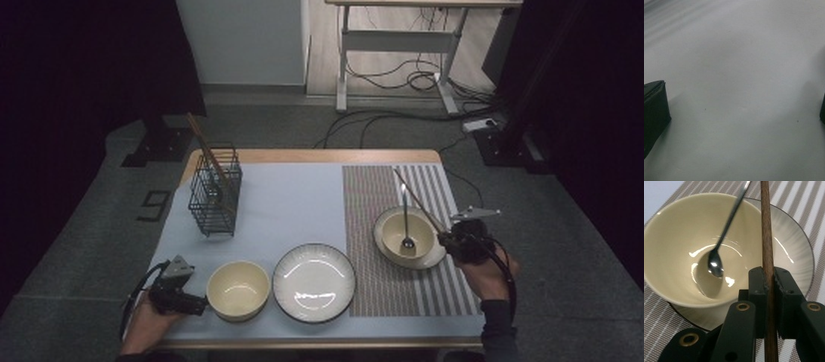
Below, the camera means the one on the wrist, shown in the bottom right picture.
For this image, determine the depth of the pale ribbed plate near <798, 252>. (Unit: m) 0.204 m
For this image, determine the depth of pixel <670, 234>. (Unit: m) 0.181 m
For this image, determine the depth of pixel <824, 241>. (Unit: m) 0.233 m
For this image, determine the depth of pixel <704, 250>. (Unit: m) 0.214 m
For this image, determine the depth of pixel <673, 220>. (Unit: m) 0.178 m
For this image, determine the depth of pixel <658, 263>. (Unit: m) 0.167 m
